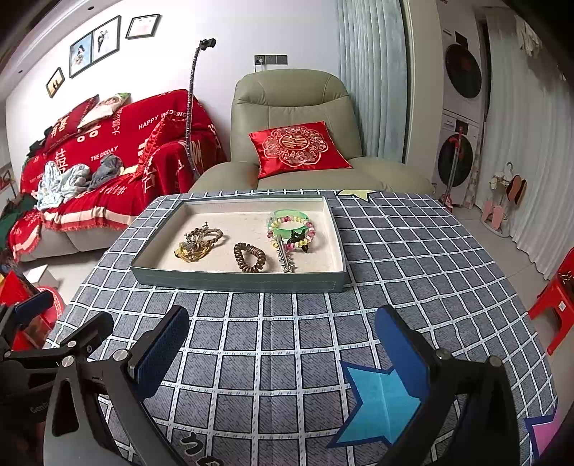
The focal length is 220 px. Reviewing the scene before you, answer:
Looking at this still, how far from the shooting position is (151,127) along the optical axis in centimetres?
122.1

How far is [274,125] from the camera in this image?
111.8 centimetres

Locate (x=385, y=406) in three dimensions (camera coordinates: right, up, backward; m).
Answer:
(0.096, -0.148, -0.145)

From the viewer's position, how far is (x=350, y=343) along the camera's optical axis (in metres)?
0.205

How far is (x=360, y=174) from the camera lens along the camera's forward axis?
0.835 meters

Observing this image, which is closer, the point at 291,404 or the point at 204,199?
the point at 291,404

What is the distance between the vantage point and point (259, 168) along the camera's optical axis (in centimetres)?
114.0

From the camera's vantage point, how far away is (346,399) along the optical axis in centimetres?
15.7

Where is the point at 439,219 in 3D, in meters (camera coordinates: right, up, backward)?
(0.353, 0.056, -0.399)

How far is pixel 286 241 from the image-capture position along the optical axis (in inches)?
13.33

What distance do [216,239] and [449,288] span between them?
36.4 centimetres

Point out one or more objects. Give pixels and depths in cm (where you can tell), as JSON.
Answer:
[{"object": "blue star sticker", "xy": [380, 405], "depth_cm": 14.6}, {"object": "tray", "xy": [236, 281], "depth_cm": 25.7}, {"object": "brown coil band", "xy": [250, 257]}, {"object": "pastel bead bracelet", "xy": [310, 229]}, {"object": "silver hairpin", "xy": [283, 256], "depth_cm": 30.6}, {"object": "green bangle", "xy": [288, 220]}]

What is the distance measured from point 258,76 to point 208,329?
140.6 cm

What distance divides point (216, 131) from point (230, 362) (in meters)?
1.610

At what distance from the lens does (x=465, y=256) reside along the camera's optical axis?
11.66 inches

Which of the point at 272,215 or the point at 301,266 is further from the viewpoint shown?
the point at 272,215

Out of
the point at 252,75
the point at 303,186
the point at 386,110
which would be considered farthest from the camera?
the point at 252,75

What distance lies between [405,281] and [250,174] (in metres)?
0.809
